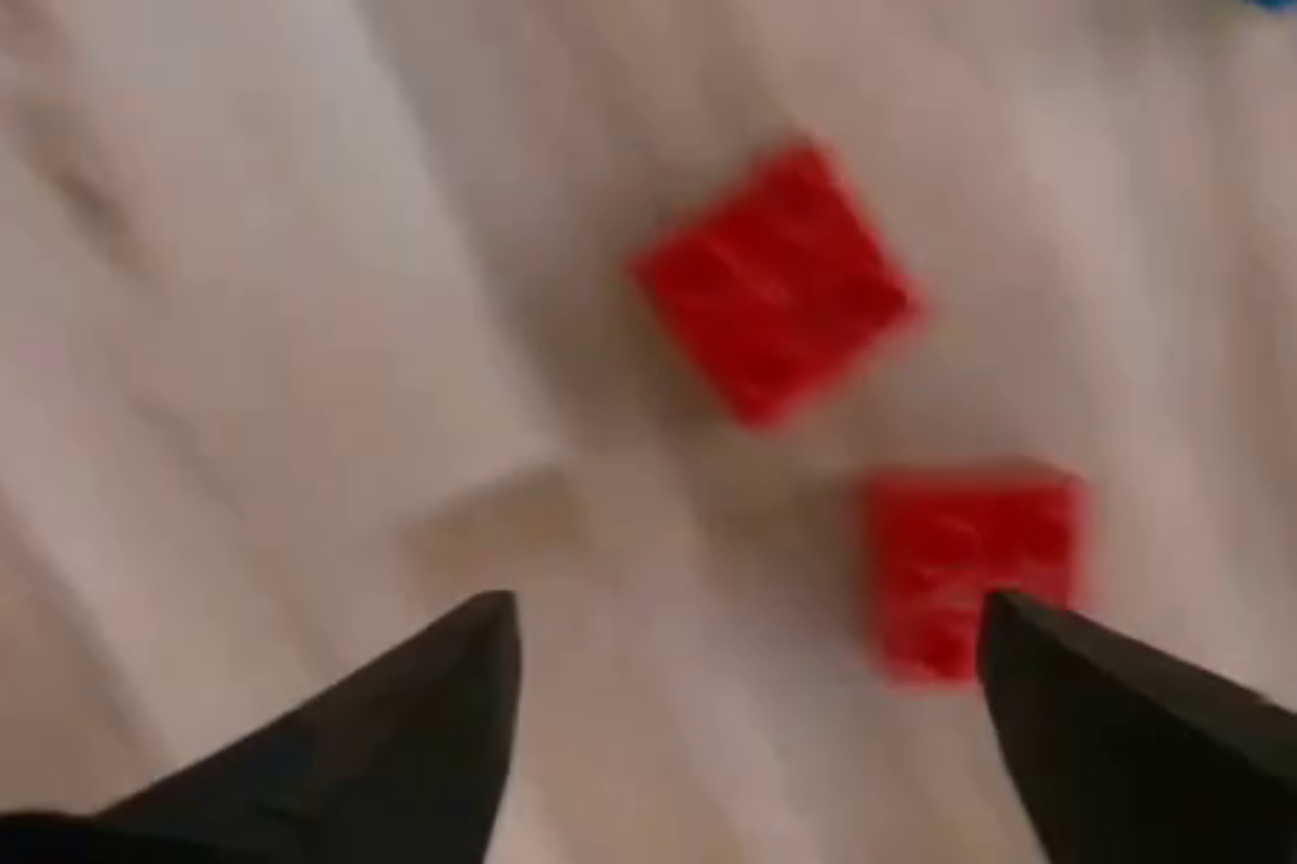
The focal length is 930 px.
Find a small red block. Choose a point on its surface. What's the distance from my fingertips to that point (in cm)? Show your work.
Where the fingertips would meet: at (762, 625), depth ≈ 10.9 cm
Small red block: at (773, 283), depth ≈ 12.9 cm
Ahead = object depth − fingertip depth = 12.9 − 10.9 = 2.0 cm
Right of the fingertips ≈ 0.4 cm
Down from the fingertips ≈ -4.4 cm
Distance = √(ahead² + right² + down²) = √(2.0² + 0.4² + (-4.4)²) = 4.8 cm
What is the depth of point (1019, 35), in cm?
14.4
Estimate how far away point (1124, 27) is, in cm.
14.4
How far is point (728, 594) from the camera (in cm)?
15.9
